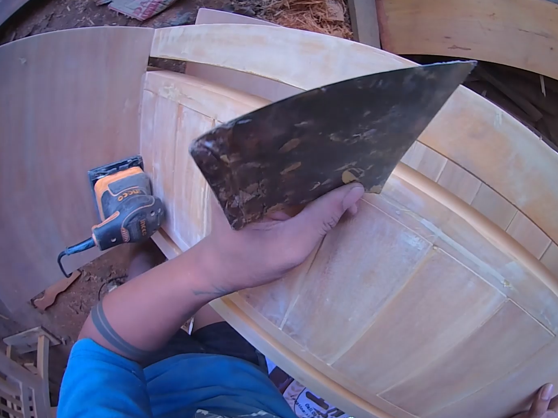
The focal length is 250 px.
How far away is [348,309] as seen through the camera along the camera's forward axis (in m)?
0.207

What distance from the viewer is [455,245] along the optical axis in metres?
0.134

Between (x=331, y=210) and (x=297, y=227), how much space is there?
0.022m

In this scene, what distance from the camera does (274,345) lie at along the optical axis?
0.308 m

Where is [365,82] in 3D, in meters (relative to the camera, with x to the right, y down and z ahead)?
(0.023, -0.037, 0.062)

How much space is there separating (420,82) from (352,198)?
0.085 meters

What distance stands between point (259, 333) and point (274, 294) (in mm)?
101

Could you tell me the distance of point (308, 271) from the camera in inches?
8.70

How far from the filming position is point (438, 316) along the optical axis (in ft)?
0.503

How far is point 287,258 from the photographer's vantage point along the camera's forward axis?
140mm

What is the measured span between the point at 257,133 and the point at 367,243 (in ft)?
0.451

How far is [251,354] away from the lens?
43.9cm

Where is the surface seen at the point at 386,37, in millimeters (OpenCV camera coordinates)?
(401, -705, 760)

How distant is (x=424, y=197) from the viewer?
14.0 centimetres

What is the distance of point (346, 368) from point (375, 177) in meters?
0.224

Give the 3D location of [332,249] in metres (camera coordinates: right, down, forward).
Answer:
(0.043, 0.033, 0.197)

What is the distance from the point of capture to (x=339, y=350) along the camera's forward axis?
23.2 cm

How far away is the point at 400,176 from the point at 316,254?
98 mm
